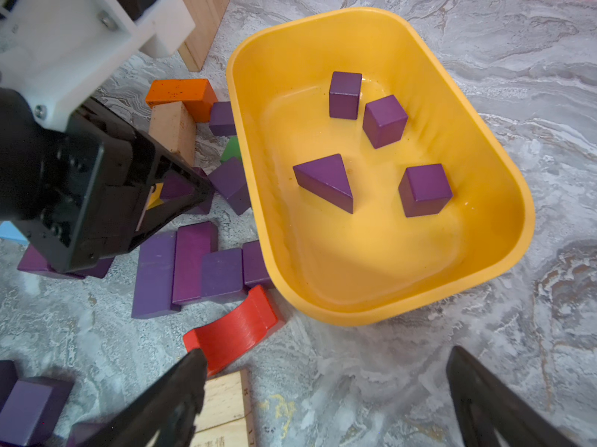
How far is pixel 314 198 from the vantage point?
22.7 cm

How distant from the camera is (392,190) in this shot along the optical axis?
0.219 m

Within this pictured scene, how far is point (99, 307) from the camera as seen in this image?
0.220 meters

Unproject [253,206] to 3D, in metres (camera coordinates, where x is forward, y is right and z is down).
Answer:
(0.159, -0.026, -0.010)

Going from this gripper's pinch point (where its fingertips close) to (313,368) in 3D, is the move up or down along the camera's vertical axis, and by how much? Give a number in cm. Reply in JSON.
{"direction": "down", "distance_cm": 4.7}

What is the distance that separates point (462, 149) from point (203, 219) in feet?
0.732

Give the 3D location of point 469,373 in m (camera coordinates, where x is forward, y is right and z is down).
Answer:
(0.076, 0.055, 0.045)

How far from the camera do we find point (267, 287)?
0.195 meters

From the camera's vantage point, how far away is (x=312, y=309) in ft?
0.429

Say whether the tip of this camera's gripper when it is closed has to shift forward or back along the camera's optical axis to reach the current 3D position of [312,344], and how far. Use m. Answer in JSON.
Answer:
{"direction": "forward", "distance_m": 0.090}

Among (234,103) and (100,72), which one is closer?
(100,72)

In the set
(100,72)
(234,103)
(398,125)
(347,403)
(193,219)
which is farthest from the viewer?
(193,219)

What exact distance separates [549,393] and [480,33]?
35.6 cm

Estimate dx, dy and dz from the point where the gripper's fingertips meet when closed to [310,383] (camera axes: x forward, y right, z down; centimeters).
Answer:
(8.0, -0.1, 5.5)

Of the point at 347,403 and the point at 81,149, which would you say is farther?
the point at 347,403

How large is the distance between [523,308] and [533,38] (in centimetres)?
31.0

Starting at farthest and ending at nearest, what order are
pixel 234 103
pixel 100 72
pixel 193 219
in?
pixel 193 219 → pixel 234 103 → pixel 100 72

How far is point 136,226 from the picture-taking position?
15.2 cm

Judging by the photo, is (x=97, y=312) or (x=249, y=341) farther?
(x=97, y=312)

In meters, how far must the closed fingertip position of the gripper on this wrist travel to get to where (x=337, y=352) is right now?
0.095

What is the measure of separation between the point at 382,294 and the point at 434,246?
0.057 metres

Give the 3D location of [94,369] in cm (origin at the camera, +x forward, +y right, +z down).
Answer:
(20.2, -14.8, 10.0)

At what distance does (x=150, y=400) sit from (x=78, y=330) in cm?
19.4

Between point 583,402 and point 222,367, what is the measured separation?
236 mm

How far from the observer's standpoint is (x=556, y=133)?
22.1 centimetres

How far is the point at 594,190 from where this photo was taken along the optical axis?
19.5cm

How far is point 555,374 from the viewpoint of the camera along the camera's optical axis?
15.4cm
